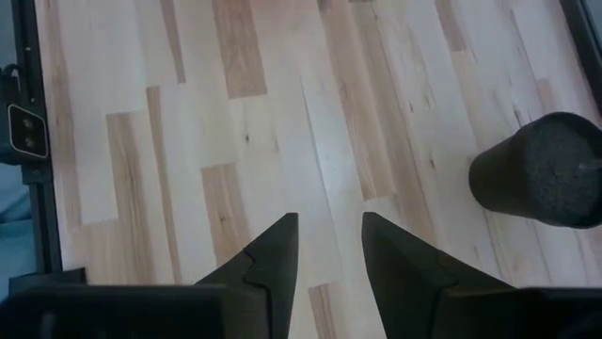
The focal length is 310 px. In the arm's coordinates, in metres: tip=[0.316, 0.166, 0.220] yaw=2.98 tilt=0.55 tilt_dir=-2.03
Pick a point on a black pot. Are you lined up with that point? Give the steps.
Black pot: at (531, 184)
Spot straight below the gripper: (274, 222)
Offset right in the picture ≈ 0.252 m
Offset up in the picture ≈ 0.039 m
Picture right, in the arm's axes = (cos(yaw), sin(yaw)) = (cos(2.98), sin(2.98)) = (-0.987, 0.161)
Picture up, in the arm's axes = (-sin(yaw), cos(yaw)) = (-0.161, -0.987)
Move = offset right · picture right + offset up · picture up = 0.252 · (-0.987, 0.161) + 0.039 · (-0.161, -0.987) = (-0.255, 0.002) m
New position = tip + move = (0.316, 0.166) + (-0.255, 0.002) = (0.061, 0.168) m
Distance to move = √((-0.255)² + 0.002²) = 0.255 m
Lined up (within 0.02 m)? 0.255 ≥ 0.02, so no
